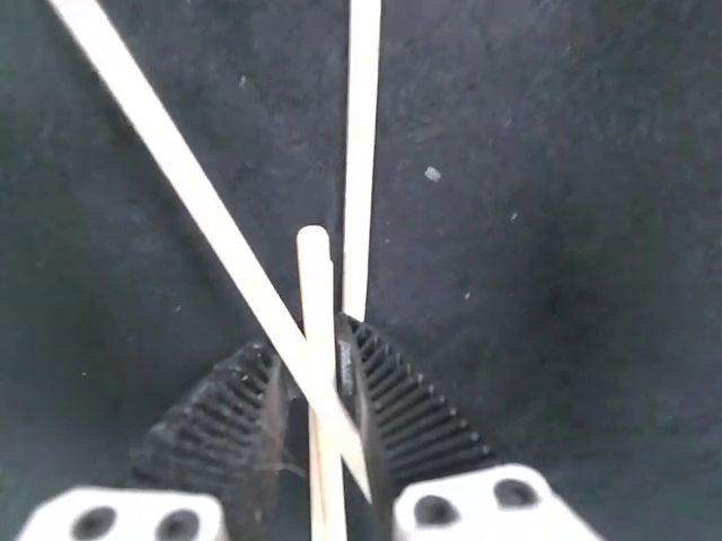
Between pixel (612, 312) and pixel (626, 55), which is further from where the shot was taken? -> That would be pixel (612, 312).
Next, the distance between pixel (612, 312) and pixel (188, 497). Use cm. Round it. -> About 12 centimetres apart.
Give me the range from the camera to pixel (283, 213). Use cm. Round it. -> 13 centimetres from the camera.
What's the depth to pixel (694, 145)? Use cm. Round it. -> 13 centimetres from the camera.
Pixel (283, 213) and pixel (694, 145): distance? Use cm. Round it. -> Roughly 10 centimetres.
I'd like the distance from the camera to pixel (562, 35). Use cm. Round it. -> Roughly 12 centimetres from the viewpoint.
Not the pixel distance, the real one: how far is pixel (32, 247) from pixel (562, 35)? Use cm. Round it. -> Somewhere around 14 centimetres.
